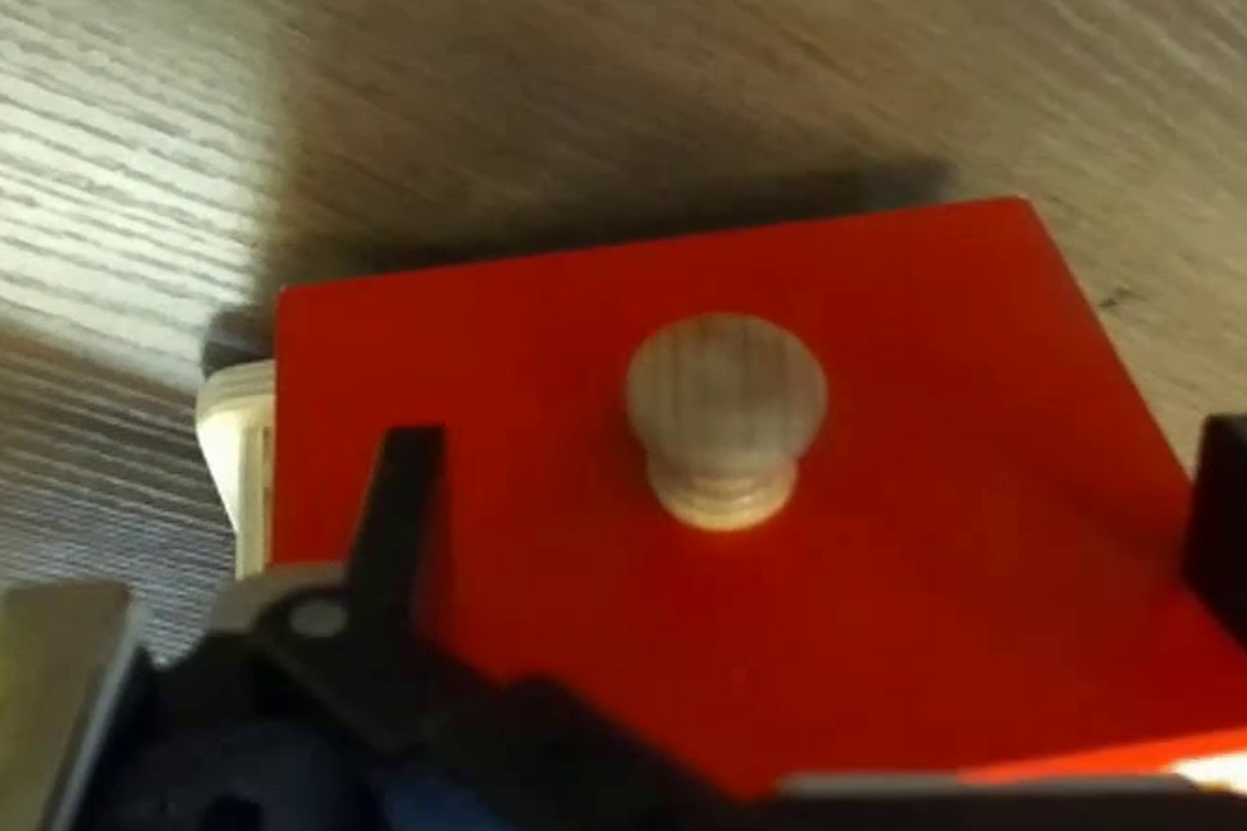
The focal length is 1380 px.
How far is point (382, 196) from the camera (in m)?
0.22
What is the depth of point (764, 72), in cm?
21.0
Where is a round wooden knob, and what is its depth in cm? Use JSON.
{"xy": [723, 418], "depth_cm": 16.6}
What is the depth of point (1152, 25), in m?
0.21
